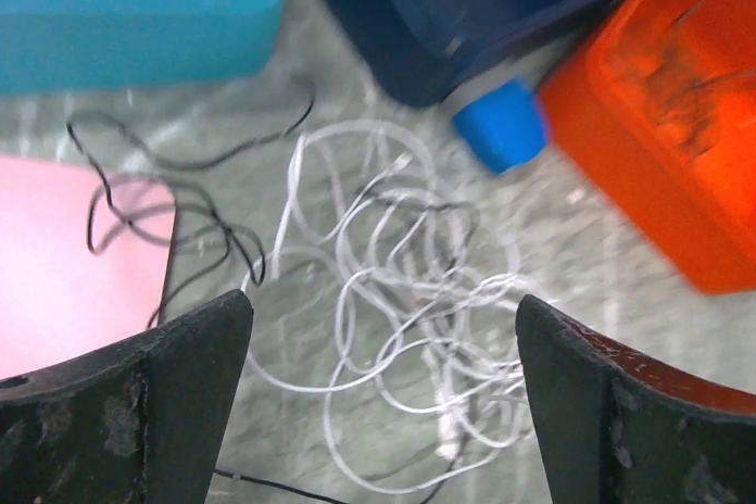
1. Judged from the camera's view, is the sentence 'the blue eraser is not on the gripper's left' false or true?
True.
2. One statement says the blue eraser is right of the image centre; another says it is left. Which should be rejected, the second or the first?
The second.
